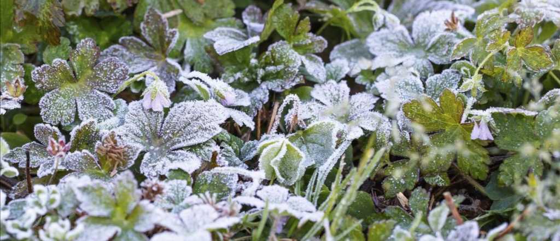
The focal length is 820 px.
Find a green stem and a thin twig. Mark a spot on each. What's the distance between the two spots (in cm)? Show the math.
Green stem: pixel (134, 80), depth ~ 48.5 cm
Thin twig: pixel (28, 173), depth ~ 44.9 cm
Offset in the image plane ~ 7.3 cm
Depth offset = 48.5 - 44.9 = 3.6 cm
Total distance = sqrt(offset in the image plane**2 + depth offset**2) = sqrt(7.3**2 + 3.6**2) = 8.1 cm
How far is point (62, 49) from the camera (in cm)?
53.4
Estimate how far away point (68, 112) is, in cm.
49.5
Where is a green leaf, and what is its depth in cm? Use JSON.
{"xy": [448, 134], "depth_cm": 47.5}
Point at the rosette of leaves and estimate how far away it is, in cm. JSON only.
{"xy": [171, 133], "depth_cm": 47.5}
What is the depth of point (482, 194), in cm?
49.0
